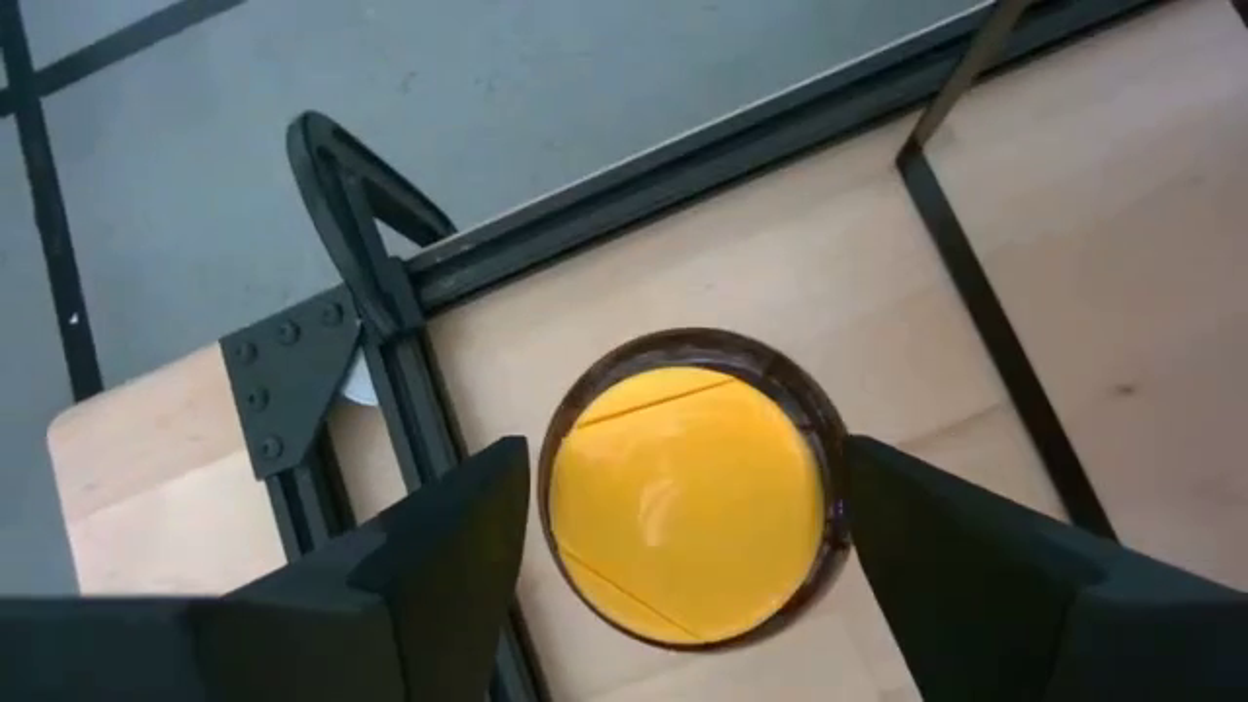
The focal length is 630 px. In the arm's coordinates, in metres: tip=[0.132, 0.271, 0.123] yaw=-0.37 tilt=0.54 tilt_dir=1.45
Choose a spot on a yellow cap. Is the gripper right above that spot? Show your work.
Yellow cap: pixel (687, 490)
Where the gripper would land: (687, 467)
Error right in the image ≈ 0.000 m
Error up in the image ≈ -0.003 m
Image right, in the arm's axes = (cos(yaw), sin(yaw)) = (cos(-0.37), sin(-0.37)) = (0.932, -0.362)
Image up, in the arm's axes = (-sin(yaw), cos(yaw)) = (0.362, 0.932)
Move = error right · image right + error up · image up = 0.000 · (0.932, -0.362) + (-0.003) · (0.362, 0.932) = (-0.001, -0.003) m
Target = tip + move = (0.132, 0.271) + (-0.001, -0.003) = (0.131, 0.268) m
Length of the move = √((-0.001)² + (-0.003)²) = 0.003 m
Lined up (within 0.02 m)? 0.003 < 0.02, so yes
